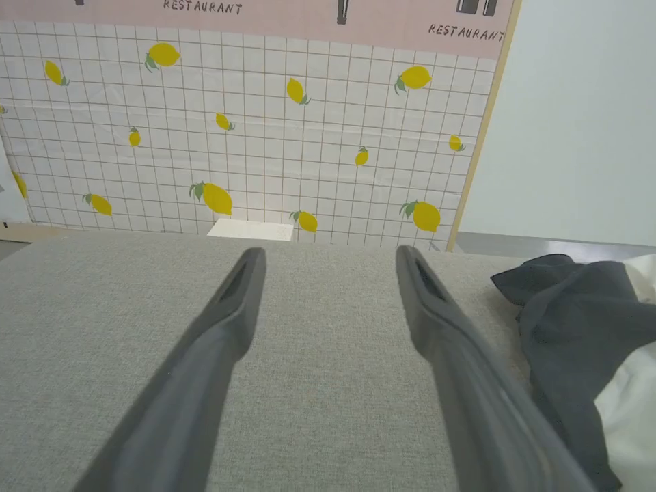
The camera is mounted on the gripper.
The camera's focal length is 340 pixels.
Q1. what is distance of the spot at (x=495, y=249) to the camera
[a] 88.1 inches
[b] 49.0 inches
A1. b

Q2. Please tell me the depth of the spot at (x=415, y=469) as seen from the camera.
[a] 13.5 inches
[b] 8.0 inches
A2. b

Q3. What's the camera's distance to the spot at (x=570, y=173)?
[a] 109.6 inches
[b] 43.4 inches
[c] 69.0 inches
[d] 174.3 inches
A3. b

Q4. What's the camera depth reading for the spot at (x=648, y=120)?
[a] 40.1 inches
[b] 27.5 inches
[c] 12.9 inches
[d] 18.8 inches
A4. a

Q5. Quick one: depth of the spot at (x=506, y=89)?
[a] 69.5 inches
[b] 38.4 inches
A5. b

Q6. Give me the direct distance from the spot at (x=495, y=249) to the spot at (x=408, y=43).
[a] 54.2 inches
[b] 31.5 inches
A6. b

